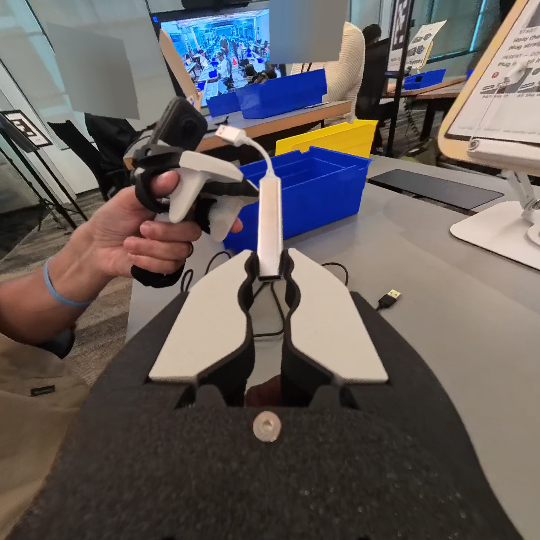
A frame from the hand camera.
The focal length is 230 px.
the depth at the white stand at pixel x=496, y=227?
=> 13.8 inches.
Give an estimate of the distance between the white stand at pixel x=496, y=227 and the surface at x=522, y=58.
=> 8.2 inches.
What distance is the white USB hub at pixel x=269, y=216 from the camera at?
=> 6.1 inches.
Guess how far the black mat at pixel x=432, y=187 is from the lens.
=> 19.6 inches.
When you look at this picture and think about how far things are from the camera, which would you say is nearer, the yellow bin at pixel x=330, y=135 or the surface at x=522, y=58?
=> The surface at x=522, y=58.
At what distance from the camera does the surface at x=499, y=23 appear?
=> 158.7 inches.
